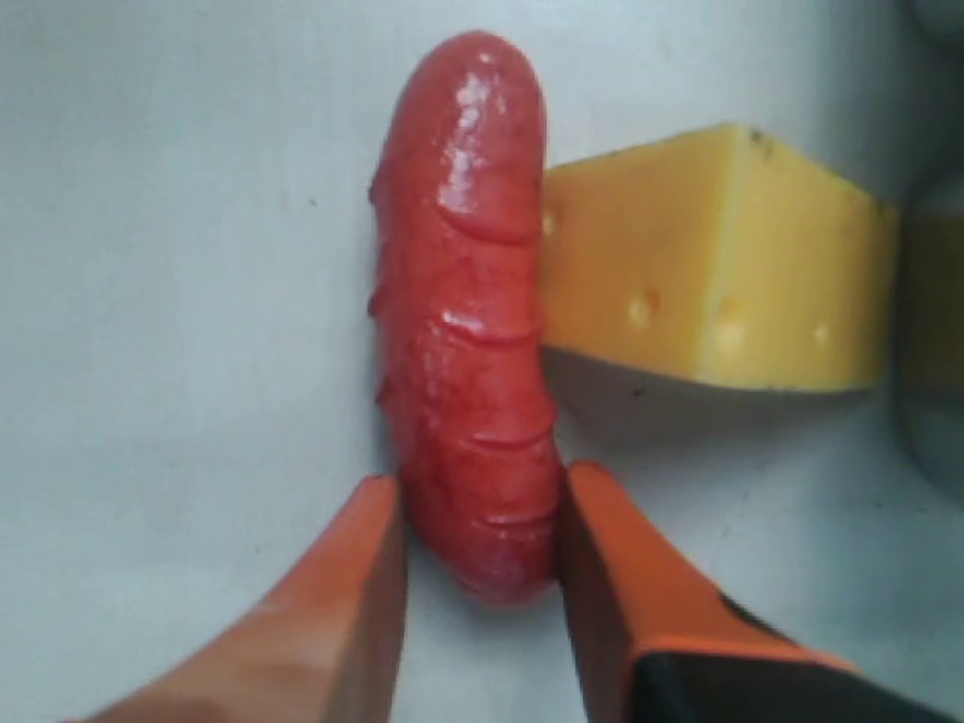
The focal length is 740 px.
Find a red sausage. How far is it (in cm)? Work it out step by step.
Pixel: (457, 187)
Edges: (448, 41), (476, 597)
Apparent size = √((476 - 448)² + (597 - 41)²) = 557 px
Real size ≈ 8.5 cm
Depth = focal length × real size / apparent size = 740 × 8.5 / 557 = 11.3 cm
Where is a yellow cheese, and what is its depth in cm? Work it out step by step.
Pixel: (711, 256)
Edges: (704, 381), (730, 125)
Apparent size = √((730 - 704)² + (381 - 125)²) = 257 px
Real size ≈ 3.4 cm
Depth = focal length × real size / apparent size = 740 × 3.4 / 257 = 9.8 cm
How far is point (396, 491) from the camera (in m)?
0.110
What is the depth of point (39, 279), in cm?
13.0
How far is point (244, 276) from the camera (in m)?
0.133
